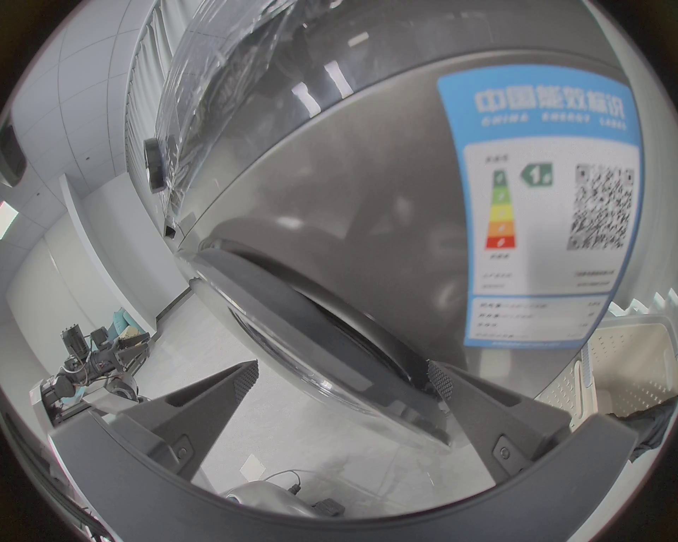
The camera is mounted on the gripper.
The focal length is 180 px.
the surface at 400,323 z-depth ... 93 mm
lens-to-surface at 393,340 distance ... 105 mm
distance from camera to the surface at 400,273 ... 72 mm
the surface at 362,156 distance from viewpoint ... 49 mm
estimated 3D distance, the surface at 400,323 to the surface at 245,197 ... 106 mm
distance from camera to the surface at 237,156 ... 70 mm
